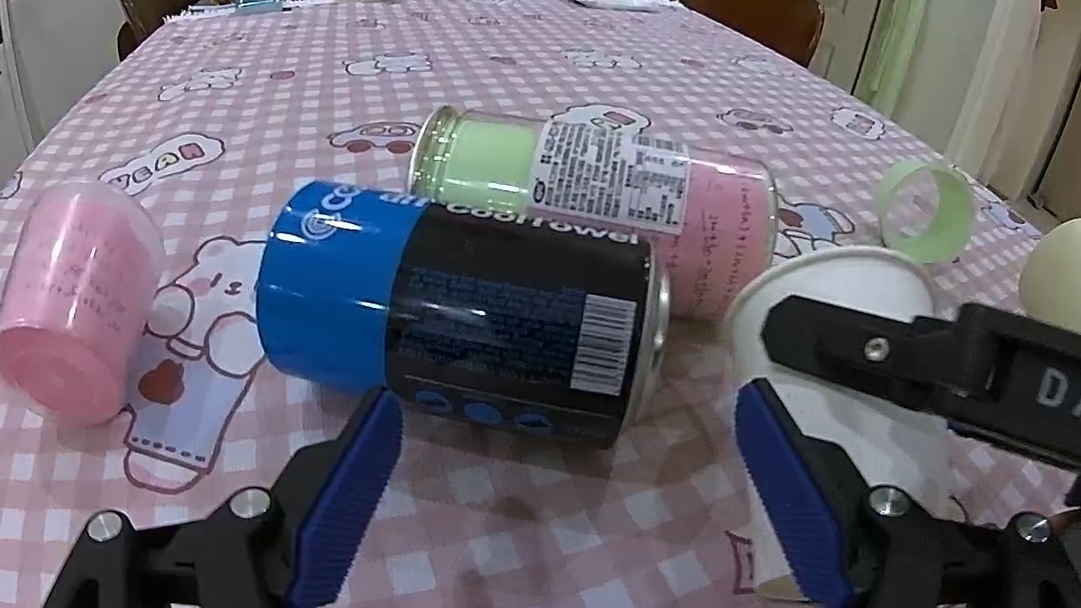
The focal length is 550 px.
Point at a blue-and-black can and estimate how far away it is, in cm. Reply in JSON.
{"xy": [499, 320], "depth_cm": 13.4}
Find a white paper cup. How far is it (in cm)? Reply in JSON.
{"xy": [896, 445], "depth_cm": 11.1}
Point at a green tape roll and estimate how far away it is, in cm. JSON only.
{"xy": [941, 240], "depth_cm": 29.0}
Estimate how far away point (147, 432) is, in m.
0.139
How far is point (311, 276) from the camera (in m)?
0.136
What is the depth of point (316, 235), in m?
0.140
